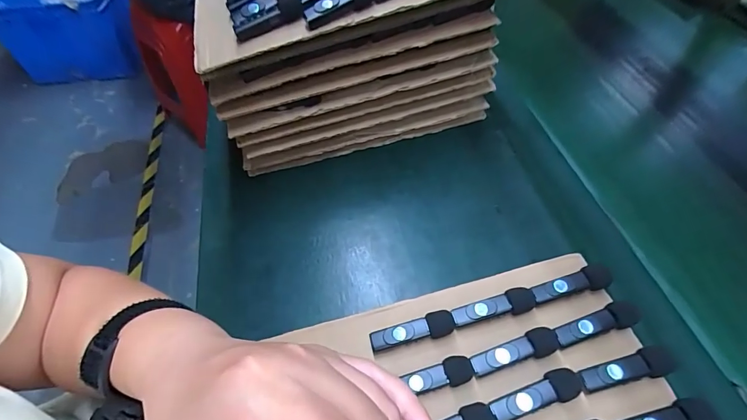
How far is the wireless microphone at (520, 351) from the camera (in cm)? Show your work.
Edge pixels: (471, 364), (557, 336)
Real span across the line of sight ≈ 6.6 cm
Apparent span = √((557 − 471)² + (364 − 336)²) = 90 px
Focal length ≈ 380 px
Depth = focal length × real span / apparent span = 380 × 6.6 / 90 = 27.9 cm
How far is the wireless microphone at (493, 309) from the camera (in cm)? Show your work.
Edge pixels: (453, 318), (534, 296)
Real span across the line of sight ≈ 6.6 cm
Apparent span = √((534 − 453)² + (318 − 296)²) = 84 px
Depth = focal length × real span / apparent span = 380 × 6.6 / 84 = 29.9 cm
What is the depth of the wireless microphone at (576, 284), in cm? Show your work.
Edge pixels: (532, 292), (609, 273)
Real span across the line of sight ≈ 6.3 cm
Apparent span = √((609 − 532)² + (292 − 273)²) = 79 px
Depth = focal length × real span / apparent span = 380 × 6.3 / 79 = 30.3 cm
